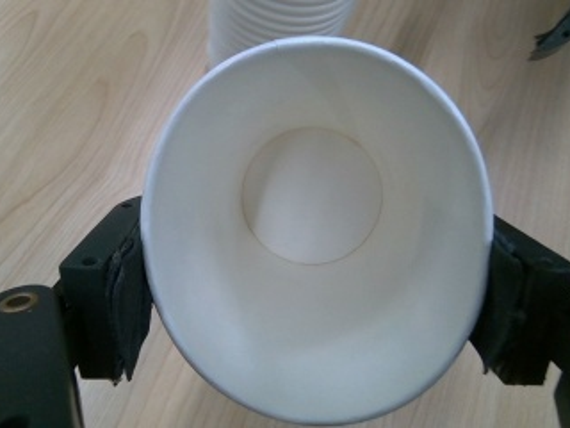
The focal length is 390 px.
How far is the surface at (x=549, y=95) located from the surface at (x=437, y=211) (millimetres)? 258
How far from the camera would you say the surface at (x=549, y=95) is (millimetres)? 286
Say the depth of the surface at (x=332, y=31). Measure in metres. 0.193
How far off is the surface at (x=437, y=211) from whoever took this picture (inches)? 3.7
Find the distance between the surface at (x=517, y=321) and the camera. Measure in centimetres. 7.2
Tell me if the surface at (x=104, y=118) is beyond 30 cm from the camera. No.
